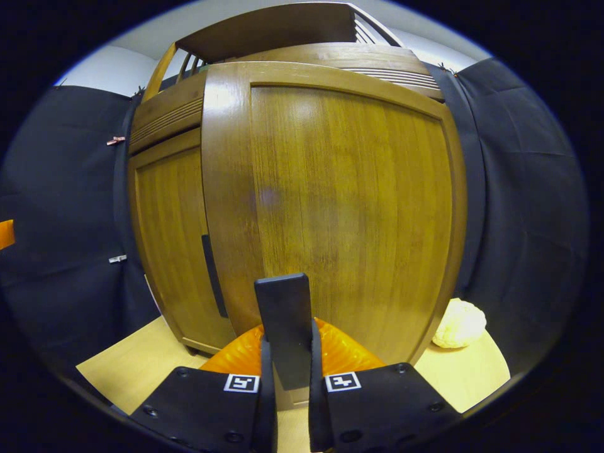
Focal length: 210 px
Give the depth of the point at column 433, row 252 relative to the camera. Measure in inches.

5.9 inches or so.

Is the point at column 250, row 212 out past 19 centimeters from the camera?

no

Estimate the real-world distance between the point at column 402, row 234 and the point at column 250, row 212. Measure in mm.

Around 109 millimeters, point to point.

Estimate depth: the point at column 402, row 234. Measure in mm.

Roughly 139 millimeters from the viewpoint.

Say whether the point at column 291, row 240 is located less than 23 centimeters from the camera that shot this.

yes

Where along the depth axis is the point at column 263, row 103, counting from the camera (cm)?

Approximately 10.3 centimeters.

